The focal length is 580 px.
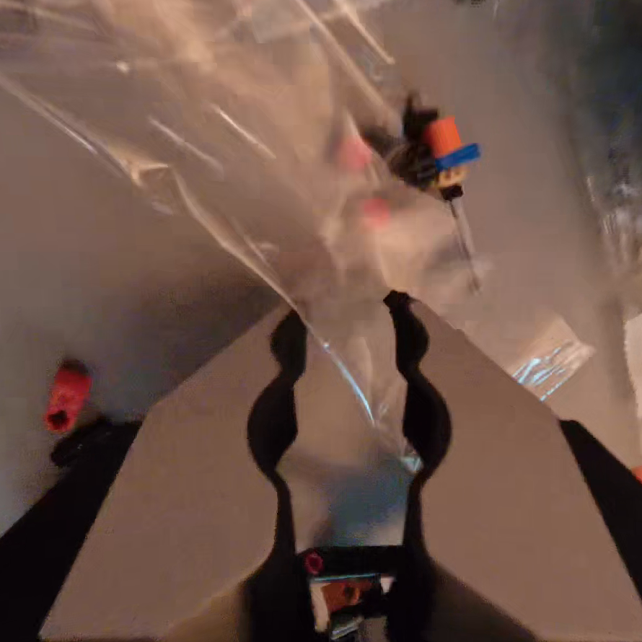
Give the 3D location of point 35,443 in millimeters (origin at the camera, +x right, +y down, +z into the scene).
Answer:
(-72, 33, 150)

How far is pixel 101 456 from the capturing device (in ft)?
0.285

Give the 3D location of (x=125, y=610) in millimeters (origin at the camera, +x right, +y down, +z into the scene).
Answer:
(-22, 33, 64)

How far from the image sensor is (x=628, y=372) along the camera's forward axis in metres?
0.203

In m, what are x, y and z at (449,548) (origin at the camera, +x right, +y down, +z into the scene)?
(0.016, 0.029, 0.070)

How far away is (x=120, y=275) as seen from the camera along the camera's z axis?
148 millimetres

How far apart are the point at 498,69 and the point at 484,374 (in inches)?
4.05

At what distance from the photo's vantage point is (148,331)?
15.3 centimetres

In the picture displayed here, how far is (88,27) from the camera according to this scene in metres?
0.133

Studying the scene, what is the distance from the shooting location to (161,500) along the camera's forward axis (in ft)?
0.258

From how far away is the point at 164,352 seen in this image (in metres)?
0.155

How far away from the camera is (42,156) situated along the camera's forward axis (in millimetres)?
139

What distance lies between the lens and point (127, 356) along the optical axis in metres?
0.153
